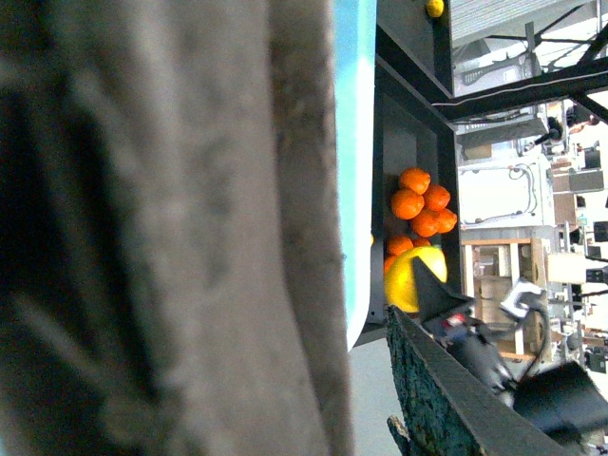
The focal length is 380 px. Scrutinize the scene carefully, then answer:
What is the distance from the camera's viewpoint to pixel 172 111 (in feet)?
0.32

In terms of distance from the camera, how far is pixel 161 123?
0.10 metres

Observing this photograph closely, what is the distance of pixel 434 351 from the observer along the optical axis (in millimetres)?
79

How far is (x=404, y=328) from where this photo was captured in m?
0.09

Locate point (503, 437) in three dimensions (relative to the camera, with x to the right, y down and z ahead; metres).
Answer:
(0.030, 0.031, 0.057)

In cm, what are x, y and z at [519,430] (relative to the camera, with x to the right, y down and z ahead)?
(3.3, 3.1, 5.8)

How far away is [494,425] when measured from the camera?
2.36 inches

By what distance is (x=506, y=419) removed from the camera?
0.06 m

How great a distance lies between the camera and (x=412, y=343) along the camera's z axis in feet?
0.27

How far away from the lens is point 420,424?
0.08 meters

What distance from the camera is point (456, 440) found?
0.209ft
